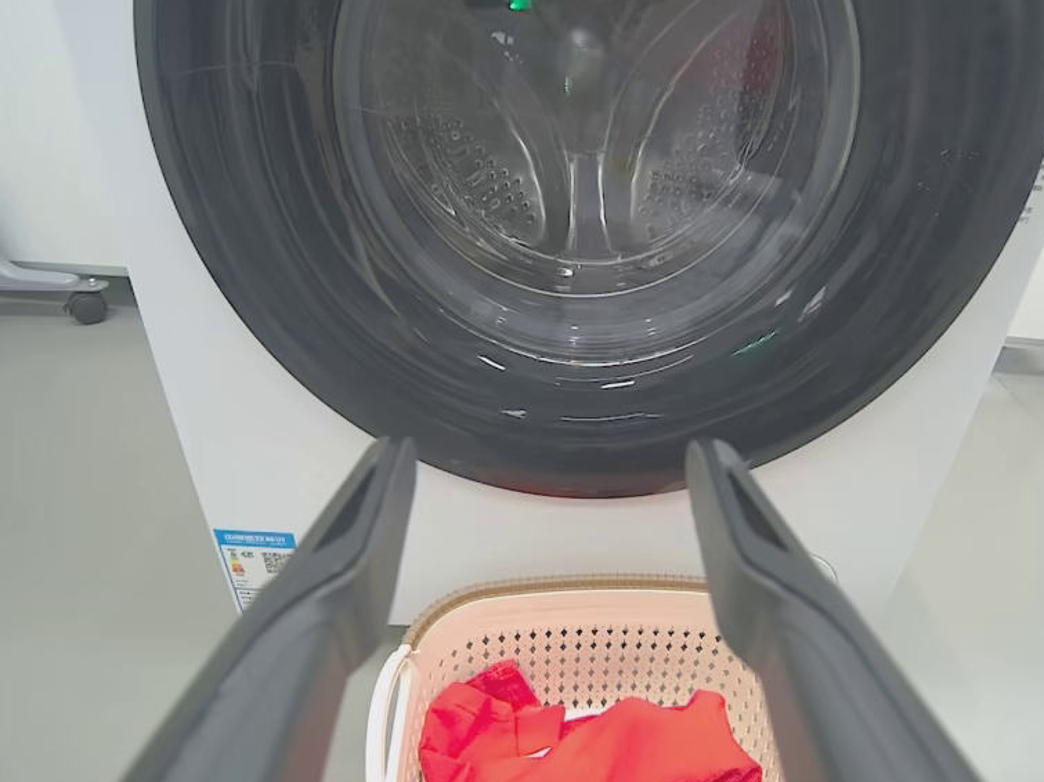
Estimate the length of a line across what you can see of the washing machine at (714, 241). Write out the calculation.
Real size ~ 55.7 cm
Edge pixels: (127, 241), (1040, 241)
Apparent size = 1040 - 127 = 913 px
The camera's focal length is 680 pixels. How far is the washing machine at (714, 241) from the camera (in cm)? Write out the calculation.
Depth = focal length * real size / apparent size = 680 * 55.7 / 913 = 41.5 cm
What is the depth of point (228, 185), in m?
0.368
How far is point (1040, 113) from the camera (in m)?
0.329
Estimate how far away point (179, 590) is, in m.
0.633
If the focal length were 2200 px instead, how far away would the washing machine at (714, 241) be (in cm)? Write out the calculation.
Depth = focal length * real size / apparent size = 2200 * 55.7 / 913 = 134.2 cm
